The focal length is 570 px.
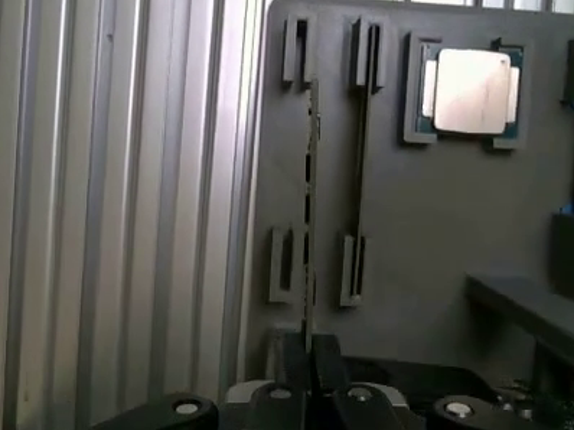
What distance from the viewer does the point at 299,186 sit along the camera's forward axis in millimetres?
303

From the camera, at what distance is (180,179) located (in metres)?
0.306

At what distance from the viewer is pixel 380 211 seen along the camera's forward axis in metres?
0.306

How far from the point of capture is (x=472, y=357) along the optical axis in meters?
0.318

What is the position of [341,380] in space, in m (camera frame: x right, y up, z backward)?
(0.011, -0.035, -0.122)

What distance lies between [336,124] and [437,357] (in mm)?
137

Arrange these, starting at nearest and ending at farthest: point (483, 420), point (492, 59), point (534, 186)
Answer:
point (483, 420) → point (492, 59) → point (534, 186)

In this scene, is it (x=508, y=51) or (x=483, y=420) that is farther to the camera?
(x=508, y=51)

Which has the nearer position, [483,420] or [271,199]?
[483,420]

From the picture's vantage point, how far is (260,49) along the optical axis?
30.3 cm

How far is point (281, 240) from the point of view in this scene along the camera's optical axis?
29.7cm

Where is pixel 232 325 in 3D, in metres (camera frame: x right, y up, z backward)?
(-0.030, -0.061, -0.316)

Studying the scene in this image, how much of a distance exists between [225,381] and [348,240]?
10.7cm

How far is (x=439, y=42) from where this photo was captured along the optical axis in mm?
292

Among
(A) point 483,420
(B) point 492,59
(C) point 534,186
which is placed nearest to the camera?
(A) point 483,420

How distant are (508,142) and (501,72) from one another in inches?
1.40

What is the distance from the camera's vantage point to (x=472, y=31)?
30.1 centimetres

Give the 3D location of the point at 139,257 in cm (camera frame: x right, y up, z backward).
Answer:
(-8.1, -2.3, -30.8)

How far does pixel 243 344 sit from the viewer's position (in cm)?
31.7

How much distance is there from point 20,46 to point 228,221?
147mm

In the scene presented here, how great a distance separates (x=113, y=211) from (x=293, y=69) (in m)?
0.123

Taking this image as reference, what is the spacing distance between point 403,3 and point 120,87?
157mm
